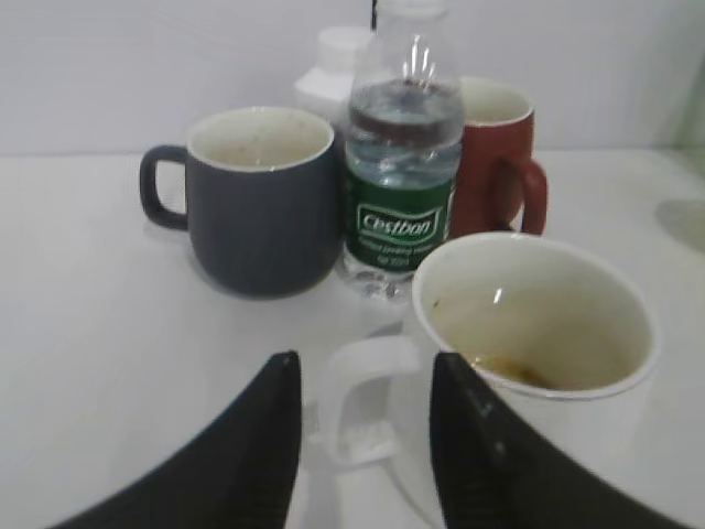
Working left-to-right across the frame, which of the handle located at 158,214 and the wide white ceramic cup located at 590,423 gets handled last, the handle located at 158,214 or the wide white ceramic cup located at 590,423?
The wide white ceramic cup.
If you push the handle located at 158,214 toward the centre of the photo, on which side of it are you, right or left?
Left.
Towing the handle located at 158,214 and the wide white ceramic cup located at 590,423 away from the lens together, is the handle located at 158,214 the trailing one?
No.
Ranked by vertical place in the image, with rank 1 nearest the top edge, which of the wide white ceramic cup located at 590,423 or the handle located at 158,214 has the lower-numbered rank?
The handle.
